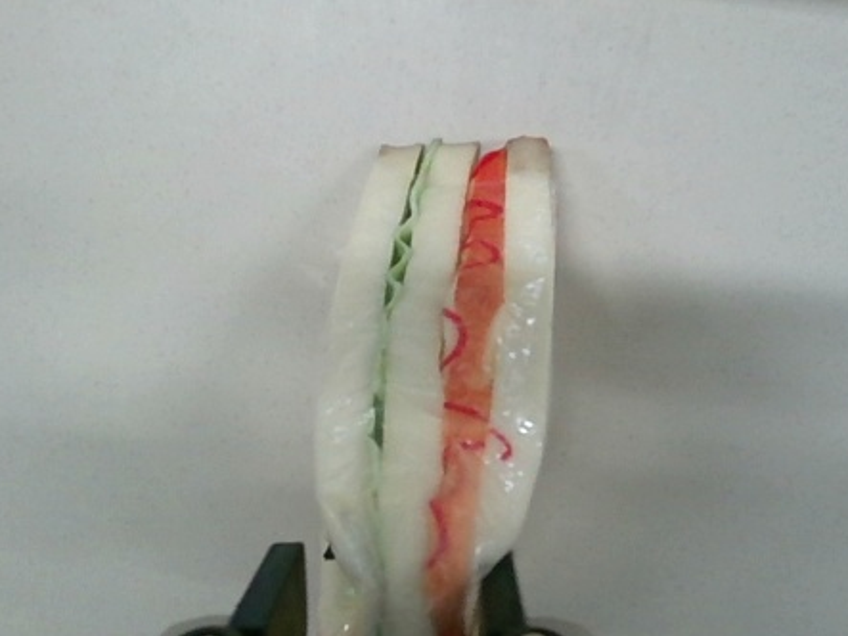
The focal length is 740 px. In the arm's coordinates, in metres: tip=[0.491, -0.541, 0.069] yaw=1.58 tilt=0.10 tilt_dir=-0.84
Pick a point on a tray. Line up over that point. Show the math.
Tray: pixel (113, 102)
Where the gripper would land: (394, 581)
Error right in the picture ≈ -0.086 m
Error up in the picture ≈ 0.107 m
Picture right, in the arm's axes = (cos(yaw), sin(yaw)) = (cos(1.58), sin(1.58)) = (-0.009, 1.000)
Picture up, in the arm's axes = (-sin(yaw), cos(yaw)) = (-1.000, -0.009)
Move = error right × picture right + error up × picture up = -0.086 × (-0.009, 1.000) + 0.107 × (-1.000, -0.009) = (-0.106, -0.087) m
Target = tip + move = (0.491, -0.541) + (-0.106, -0.087) = (0.385, -0.628) m
Length of the move = √((-0.106)² + (-0.087)²) = 0.137 m
Already lined up (within 0.02 m)? 0.137 ≥ 0.02, so no
